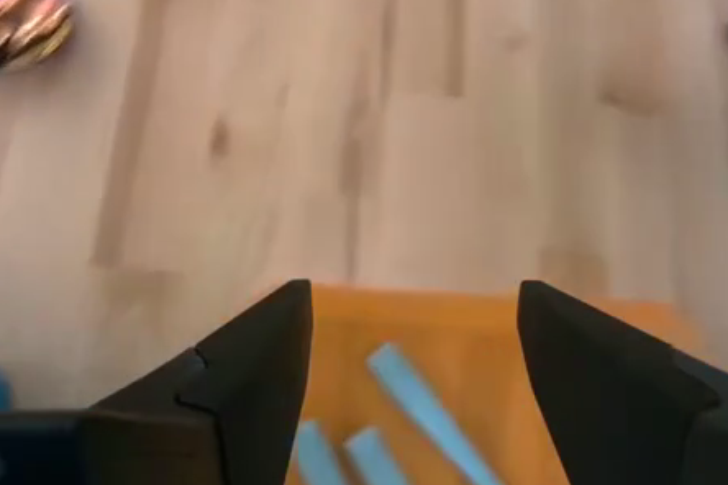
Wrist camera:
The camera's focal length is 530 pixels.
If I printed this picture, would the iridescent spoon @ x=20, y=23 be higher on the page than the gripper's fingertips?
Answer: Yes.
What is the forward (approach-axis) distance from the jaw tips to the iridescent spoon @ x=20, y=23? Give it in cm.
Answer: 15.6 cm.
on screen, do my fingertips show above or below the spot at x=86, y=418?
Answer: Above.
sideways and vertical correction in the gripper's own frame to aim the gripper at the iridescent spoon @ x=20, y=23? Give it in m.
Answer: Left 0.169 m / up 0.053 m.
